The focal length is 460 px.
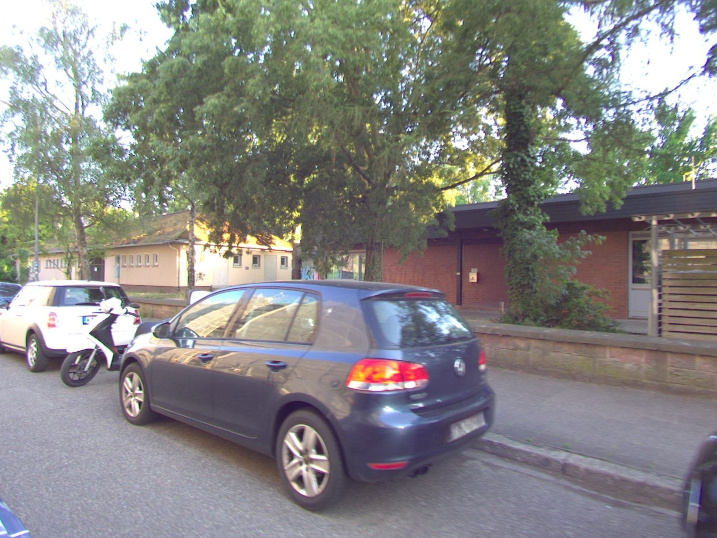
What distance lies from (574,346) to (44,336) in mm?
7673

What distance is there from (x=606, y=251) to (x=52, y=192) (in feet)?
72.0

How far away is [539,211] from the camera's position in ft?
35.4

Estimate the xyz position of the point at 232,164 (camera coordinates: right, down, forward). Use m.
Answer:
(-2.42, -1.96, 8.75)

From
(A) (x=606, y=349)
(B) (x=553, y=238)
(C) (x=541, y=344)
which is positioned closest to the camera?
(A) (x=606, y=349)

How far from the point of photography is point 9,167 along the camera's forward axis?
22.7 metres

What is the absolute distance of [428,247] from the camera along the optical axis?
9.54 m

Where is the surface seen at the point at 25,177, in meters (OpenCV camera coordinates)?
(-16.28, -4.35, 22.00)

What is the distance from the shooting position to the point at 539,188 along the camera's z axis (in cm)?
1077

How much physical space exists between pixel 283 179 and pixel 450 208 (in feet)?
19.1

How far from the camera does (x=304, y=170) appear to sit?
36.9 ft

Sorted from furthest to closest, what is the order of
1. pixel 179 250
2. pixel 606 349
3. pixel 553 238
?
1. pixel 179 250
2. pixel 553 238
3. pixel 606 349

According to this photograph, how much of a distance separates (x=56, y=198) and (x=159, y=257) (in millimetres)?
8350

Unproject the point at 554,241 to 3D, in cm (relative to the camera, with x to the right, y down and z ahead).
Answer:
(393, -53, 933)

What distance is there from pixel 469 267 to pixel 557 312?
39.8ft

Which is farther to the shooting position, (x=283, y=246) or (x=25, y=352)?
(x=283, y=246)

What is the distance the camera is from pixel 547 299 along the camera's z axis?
10.1m

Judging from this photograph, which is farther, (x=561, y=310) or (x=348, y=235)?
(x=348, y=235)

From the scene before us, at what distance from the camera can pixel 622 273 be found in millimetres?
15270

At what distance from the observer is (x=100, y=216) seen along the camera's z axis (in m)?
22.0

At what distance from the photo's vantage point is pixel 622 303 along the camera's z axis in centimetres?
1525

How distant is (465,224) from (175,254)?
1869cm

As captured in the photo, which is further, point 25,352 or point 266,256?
point 266,256
